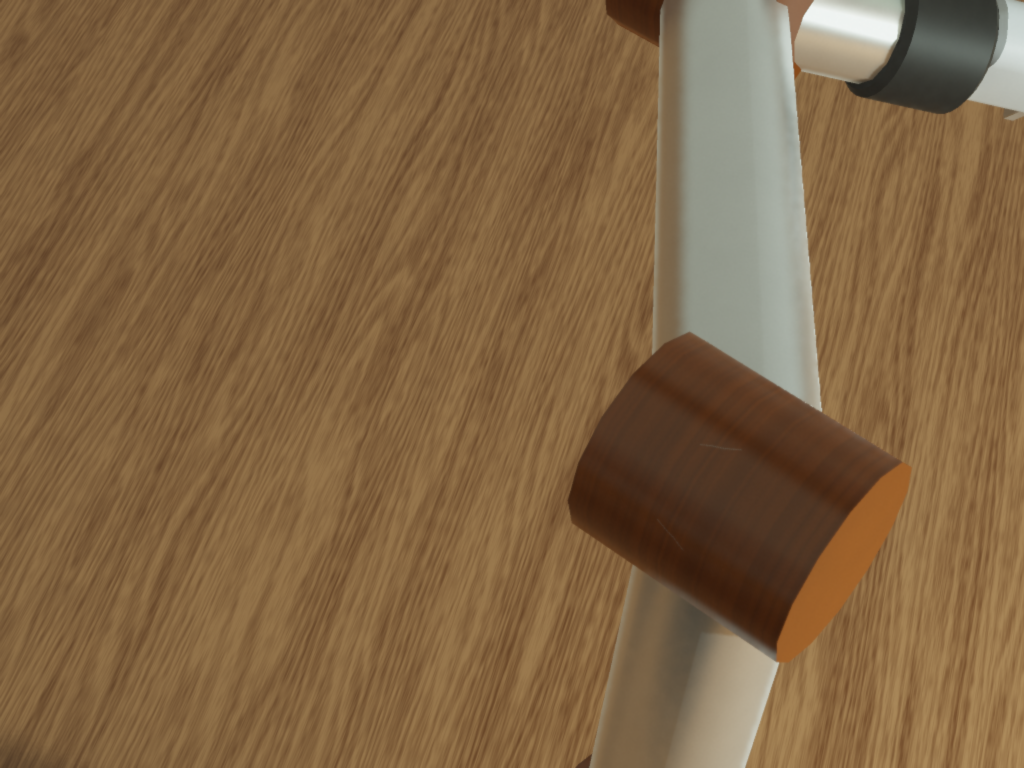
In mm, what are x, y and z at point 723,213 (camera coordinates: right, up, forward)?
(68, 55, 611)

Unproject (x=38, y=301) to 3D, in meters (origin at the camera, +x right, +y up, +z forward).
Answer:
(-0.278, 0.048, 1.122)

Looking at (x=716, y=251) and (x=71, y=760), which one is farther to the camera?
(x=71, y=760)

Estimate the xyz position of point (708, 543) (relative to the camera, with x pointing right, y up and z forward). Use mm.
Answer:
(53, -43, 516)

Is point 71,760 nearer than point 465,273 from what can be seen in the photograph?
Yes

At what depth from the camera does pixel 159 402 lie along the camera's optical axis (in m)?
1.077

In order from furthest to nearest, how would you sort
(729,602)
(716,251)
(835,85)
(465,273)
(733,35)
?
(835,85) → (465,273) → (733,35) → (716,251) → (729,602)

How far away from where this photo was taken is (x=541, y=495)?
104.7 centimetres

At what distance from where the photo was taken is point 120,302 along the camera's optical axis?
1124mm

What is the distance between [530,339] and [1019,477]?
28.9 cm

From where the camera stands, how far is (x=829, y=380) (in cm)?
111.0

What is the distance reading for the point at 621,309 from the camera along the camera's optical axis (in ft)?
3.737

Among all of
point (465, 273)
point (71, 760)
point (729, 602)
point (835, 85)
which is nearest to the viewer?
point (729, 602)

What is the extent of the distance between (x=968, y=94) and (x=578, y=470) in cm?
34.9

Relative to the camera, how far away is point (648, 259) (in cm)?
116.7

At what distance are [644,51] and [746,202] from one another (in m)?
0.696

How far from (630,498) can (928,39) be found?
0.336 metres

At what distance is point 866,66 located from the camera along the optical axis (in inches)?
31.07

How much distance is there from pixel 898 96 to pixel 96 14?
673 millimetres

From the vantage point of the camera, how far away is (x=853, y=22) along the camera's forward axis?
774mm

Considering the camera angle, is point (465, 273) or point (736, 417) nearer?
point (736, 417)

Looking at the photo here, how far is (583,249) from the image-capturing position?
116.9 centimetres

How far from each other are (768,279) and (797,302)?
0.011 meters
